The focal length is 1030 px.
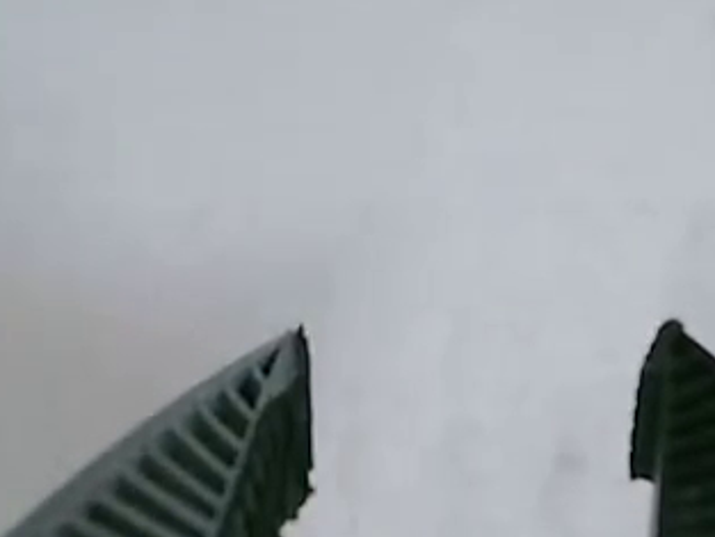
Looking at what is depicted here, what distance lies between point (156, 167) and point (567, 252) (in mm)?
113

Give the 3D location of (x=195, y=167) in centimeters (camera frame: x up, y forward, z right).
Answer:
(2.7, 28.1, -4.4)

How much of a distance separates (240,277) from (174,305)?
1.8cm

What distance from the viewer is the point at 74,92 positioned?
0.980 feet

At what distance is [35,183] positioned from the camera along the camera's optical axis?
28.6cm

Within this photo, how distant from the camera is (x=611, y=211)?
26.4 centimetres

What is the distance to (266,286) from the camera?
0.263m

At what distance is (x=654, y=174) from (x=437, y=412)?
8.5 centimetres

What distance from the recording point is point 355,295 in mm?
260

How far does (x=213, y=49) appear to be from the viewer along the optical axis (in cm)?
29.8

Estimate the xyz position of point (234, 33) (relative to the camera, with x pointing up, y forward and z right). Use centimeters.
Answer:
(6.9, 30.0, -3.7)

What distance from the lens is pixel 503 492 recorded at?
24.0 centimetres

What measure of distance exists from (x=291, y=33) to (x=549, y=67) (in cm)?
7.6

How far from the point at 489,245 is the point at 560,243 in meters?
0.018

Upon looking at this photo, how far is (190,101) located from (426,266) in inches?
3.34

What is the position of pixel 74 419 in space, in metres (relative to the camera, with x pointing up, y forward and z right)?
(-0.036, 0.254, -0.068)

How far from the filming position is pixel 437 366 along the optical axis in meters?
0.251

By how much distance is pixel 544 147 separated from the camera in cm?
27.3
